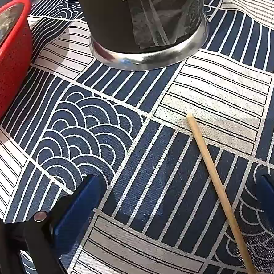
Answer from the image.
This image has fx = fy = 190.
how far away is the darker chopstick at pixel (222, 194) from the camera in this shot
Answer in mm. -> 103 mm
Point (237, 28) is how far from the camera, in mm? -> 143 mm
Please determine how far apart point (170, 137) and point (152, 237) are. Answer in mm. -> 66 mm
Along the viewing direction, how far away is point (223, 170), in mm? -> 109 mm
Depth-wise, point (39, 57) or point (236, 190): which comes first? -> Point (236, 190)
